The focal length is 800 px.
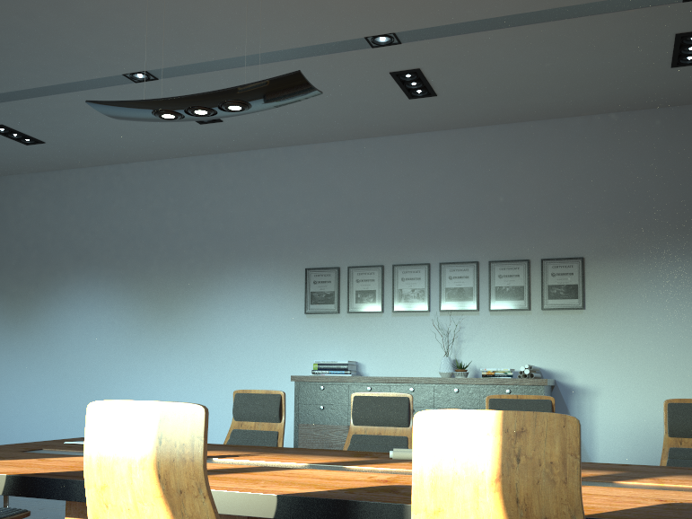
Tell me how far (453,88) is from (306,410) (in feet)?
10.5

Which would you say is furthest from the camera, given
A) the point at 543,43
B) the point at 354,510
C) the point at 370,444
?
the point at 543,43

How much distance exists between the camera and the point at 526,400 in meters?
4.69

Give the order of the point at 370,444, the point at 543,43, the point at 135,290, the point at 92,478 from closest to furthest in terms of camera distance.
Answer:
the point at 92,478 < the point at 370,444 < the point at 543,43 < the point at 135,290

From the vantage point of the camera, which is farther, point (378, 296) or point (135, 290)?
point (135, 290)

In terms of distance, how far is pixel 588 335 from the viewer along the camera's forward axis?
7.41m

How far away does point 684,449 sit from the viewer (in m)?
4.25

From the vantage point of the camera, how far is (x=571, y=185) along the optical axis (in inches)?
302

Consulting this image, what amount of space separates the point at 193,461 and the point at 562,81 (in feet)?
18.4

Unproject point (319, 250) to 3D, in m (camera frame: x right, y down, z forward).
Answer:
(-0.28, -0.09, 8.41)

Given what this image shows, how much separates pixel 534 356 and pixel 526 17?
320 centimetres

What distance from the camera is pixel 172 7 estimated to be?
5.52 m

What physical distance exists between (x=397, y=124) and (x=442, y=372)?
8.09 feet

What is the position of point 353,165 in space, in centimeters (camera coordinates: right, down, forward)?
(7, -98, 843)

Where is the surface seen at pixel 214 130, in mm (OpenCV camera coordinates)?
(-1348, -1310, 8169)

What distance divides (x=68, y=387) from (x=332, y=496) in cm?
735

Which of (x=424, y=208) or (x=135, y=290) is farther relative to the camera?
(x=135, y=290)

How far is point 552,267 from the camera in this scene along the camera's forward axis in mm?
7585

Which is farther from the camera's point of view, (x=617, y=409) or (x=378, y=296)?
(x=378, y=296)

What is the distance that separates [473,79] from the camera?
682cm

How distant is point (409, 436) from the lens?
15.6ft

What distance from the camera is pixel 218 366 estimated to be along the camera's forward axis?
28.2 feet

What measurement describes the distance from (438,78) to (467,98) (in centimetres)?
56
